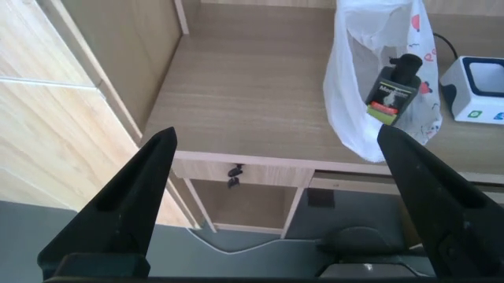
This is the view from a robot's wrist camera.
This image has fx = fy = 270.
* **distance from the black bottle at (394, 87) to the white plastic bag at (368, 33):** 224 mm
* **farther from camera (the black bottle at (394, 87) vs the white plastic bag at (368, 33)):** the white plastic bag
